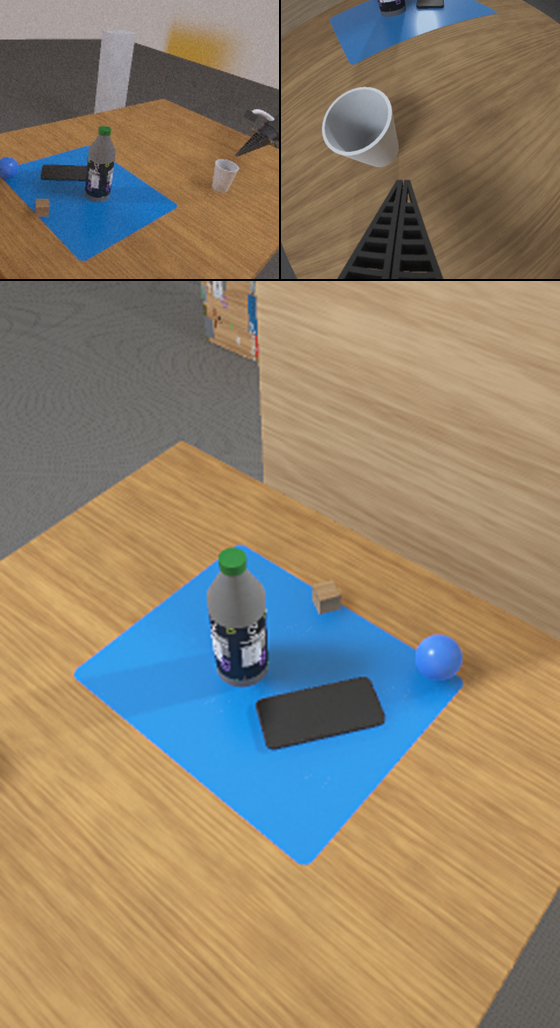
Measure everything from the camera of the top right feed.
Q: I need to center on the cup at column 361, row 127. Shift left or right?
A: left
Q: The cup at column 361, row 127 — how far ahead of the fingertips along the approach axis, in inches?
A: 3.7
